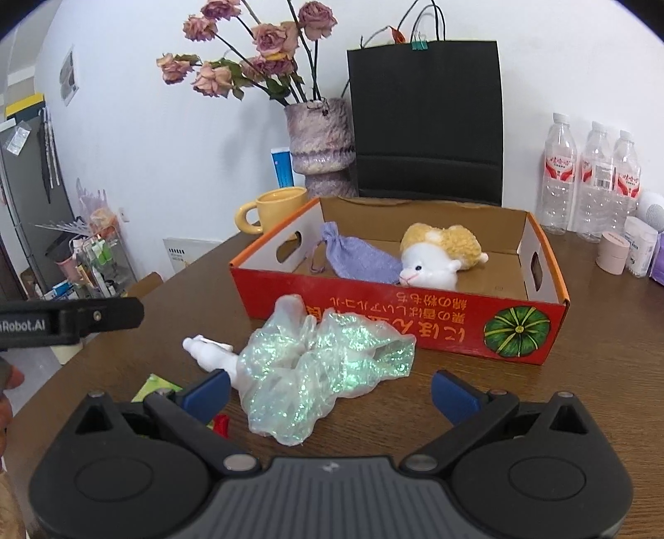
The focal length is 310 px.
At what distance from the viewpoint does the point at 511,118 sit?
42.3 centimetres

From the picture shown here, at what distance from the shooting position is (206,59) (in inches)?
24.61

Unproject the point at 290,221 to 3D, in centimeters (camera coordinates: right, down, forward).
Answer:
(-5.7, -10.8, 41.3)

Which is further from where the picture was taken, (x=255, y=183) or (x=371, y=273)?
(x=255, y=183)

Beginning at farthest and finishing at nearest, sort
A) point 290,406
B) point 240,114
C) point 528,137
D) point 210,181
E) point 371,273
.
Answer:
1. point 210,181
2. point 240,114
3. point 528,137
4. point 371,273
5. point 290,406

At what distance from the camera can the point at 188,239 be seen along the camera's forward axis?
1.109 meters

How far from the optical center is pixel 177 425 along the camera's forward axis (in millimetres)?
67

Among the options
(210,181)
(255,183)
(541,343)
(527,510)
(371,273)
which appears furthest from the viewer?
(210,181)

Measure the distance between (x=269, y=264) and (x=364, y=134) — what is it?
0.290 metres

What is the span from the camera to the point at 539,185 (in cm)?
46.5

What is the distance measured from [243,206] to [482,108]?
440mm

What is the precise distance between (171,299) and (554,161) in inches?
26.33

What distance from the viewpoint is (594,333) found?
249 mm

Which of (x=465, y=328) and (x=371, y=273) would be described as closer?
(x=465, y=328)

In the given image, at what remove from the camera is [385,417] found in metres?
0.225

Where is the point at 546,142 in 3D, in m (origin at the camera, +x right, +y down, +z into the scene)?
(0.378, -0.277, 0.393)

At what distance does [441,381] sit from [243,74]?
61.7cm

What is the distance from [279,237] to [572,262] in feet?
1.468

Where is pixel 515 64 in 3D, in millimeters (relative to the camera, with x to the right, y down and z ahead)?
(329, -421, 355)

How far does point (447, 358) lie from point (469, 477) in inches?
9.09

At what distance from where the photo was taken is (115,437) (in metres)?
0.054

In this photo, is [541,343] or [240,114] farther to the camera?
[240,114]

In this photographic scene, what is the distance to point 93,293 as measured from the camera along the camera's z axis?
4.988 ft
